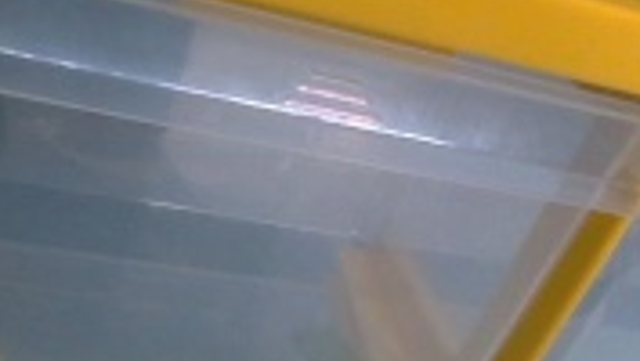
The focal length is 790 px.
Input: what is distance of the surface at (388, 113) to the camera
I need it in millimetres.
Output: About 107 millimetres
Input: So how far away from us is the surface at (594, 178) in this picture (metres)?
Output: About 0.123 metres
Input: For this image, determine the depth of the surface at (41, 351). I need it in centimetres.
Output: About 12.8 centimetres
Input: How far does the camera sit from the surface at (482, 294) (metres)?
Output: About 0.143 metres
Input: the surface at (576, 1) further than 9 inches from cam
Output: No
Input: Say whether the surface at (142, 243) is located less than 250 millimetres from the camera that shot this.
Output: Yes
